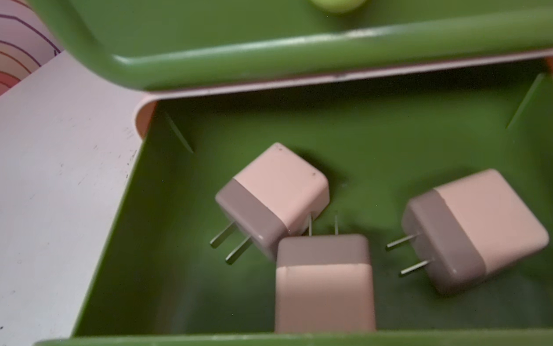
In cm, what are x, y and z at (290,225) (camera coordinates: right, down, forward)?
(0.7, 2.3, 13.7)

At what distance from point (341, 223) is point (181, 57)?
3.86 inches

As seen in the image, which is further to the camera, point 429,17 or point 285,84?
point 285,84

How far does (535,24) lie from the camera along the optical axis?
9.0 cm

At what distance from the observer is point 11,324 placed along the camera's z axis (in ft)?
0.838

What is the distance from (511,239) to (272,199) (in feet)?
0.348

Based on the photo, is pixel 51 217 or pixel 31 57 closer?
pixel 51 217

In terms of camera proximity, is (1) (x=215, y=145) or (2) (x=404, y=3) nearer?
(2) (x=404, y=3)

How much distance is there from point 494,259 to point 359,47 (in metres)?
0.095

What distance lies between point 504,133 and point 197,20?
0.490 ft

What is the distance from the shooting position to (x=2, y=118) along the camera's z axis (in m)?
0.463

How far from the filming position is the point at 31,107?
0.470m

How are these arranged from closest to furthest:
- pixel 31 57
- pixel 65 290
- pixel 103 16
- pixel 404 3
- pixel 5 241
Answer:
1. pixel 404 3
2. pixel 103 16
3. pixel 65 290
4. pixel 5 241
5. pixel 31 57

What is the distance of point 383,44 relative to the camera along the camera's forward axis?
0.101m

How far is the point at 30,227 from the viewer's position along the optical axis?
31.9 centimetres

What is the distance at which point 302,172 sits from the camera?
146mm

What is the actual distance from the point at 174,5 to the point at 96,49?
36mm

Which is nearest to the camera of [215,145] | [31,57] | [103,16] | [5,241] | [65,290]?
[103,16]

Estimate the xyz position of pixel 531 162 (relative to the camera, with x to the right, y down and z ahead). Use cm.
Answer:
(12.4, -0.5, 12.9)

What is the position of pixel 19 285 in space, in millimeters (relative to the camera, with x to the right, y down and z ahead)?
(-216, 92, 278)

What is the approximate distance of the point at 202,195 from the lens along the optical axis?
177 millimetres

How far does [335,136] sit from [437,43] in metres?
0.074

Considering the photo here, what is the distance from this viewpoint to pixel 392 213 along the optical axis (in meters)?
0.144
